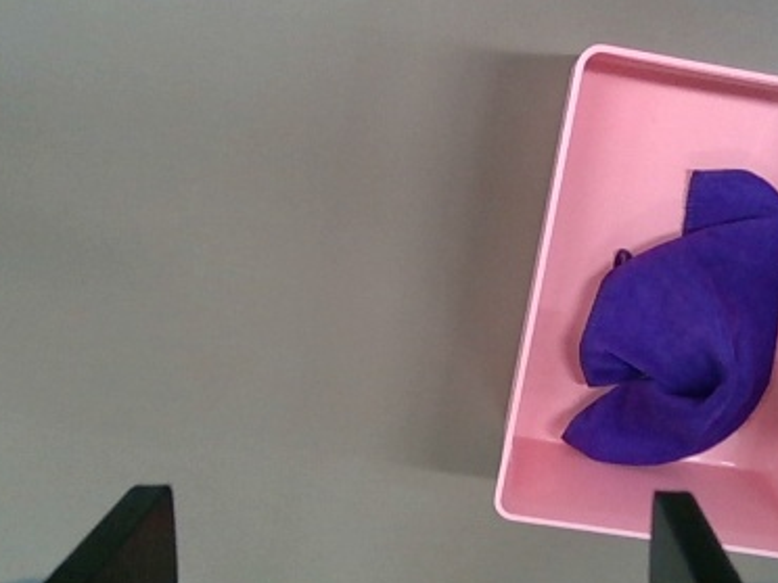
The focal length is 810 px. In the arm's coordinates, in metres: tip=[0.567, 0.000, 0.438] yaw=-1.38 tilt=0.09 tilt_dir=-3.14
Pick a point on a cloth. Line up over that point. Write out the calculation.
Cloth: at (687, 314)
Going straight down, the gripper lands at: (464, 173)
Error right in the image ≈ 0.158 m
Error up in the image ≈ -0.099 m
Image right, in the arm's axes = (cos(yaw), sin(yaw)) = (cos(-1.38), sin(-1.38)) = (0.190, -0.982)
Image up, in the arm's axes = (-sin(yaw), cos(yaw)) = (0.982, 0.190)
Move = error right × image right + error up × image up = 0.158 × (0.190, -0.982) + (-0.099) × (0.982, 0.190) = (-0.067, -0.174) m
Target = tip + move = (0.567, 0.000) + (-0.067, -0.174) = (0.500, -0.174) m
Length of the move = √((-0.067)² + (-0.174)²) = 0.186 m
Lined up before moving (within 0.02 m)? 0.186 ≥ 0.02, so no
